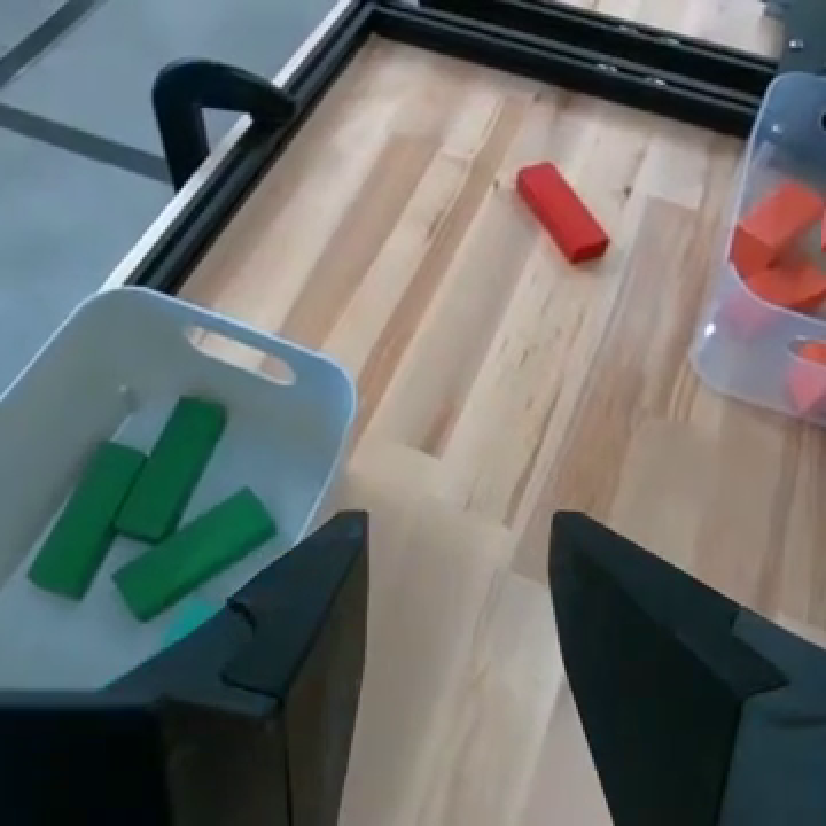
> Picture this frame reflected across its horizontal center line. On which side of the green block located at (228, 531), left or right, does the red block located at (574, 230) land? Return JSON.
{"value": "right"}
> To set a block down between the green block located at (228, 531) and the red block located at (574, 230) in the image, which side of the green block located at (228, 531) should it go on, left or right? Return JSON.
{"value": "right"}
